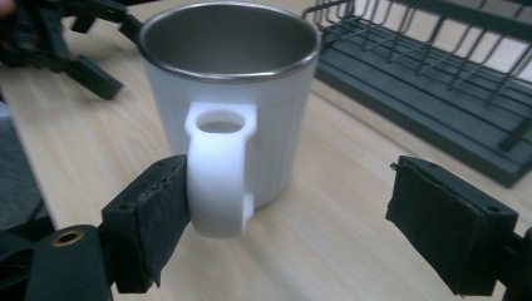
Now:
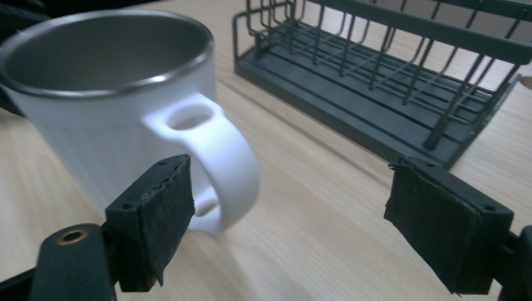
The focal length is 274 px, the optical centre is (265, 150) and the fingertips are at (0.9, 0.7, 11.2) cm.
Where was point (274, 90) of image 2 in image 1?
[337, 85]
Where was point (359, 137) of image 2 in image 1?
[429, 135]
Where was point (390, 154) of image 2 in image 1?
[461, 153]
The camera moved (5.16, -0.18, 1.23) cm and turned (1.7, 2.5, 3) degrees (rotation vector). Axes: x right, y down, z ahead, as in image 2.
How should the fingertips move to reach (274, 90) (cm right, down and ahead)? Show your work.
In image 1: (337, 85)
Lens distortion: small
With the camera's turn undone = (337, 85) rotated by (-1.7, -2.5, -3) degrees = (321, 91)
Parallax in x = 321 − 274 = 47 px
Pixels from centre = 321 − 265 = 56 px
Depth = (focal length × move right − pixels from centre × move ahead) / parallax = (274 × 5.16 − 56 × 1.23) / 47 = (1413.84 − 68.88) / 47 = 1344.96 / 47 = 28.6 cm
Right of the camera = (x − centre x) × depth / focal length = (274 − 265) × 28.6 / 274 = 0.9 cm
Down from the camera = (y − centre y) × depth / focal length = (90 − 150) × 28.6 / 274 = -6.3 cm
Offset = (right, down, depth) − fingertips = (0.9, -6.3, 28.6) − (0.9, 0.7, 11.2) = (0.0, -7.0, 17.4) cm
Would the fingertips close on that exact spot? no
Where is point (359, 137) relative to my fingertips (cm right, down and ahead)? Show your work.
In image 1: (429, 135)
Lens distortion: small
With the camera's turn undone = (429, 135) rotated by (-1.7, -2.5, -3) degrees = (412, 135)
Parallax in x = 412 − 359 = 53 px
Pixels from centre = 412 − 265 = 147 px
Depth = (focal length × move right − pixels from centre × move ahead) / parallax = (274 × 5.16 − 147 × 1.23) / 53 = (1413.84 − 180.81) / 53 = 1233.03 / 53 = 23.3 cm
Right of the camera = (x − centre x) × depth / focal length = (359 − 265) × 23.3 / 274 = 8.0 cm
Down from the camera = (y − centre y) × depth / focal length = (137 − 150) × 23.3 / 274 = -1.1 cm
Offset = (right, down, depth) − fingertips = (8.0, -1.1, 23.3) − (0.9, 0.7, 11.2) = (7.1, -1.8, 12.1) cm
Would the fingertips close on that exact spot? no
